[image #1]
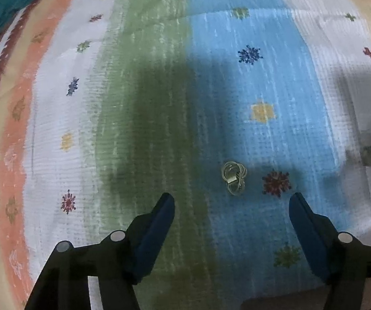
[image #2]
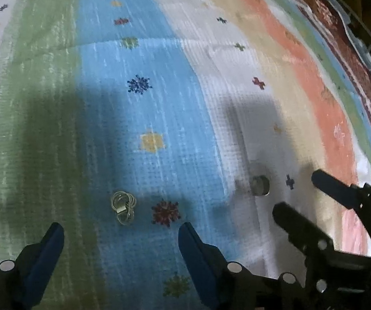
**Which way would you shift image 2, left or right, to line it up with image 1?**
Right

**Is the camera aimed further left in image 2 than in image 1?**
No

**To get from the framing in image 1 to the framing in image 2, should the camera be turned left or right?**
Right

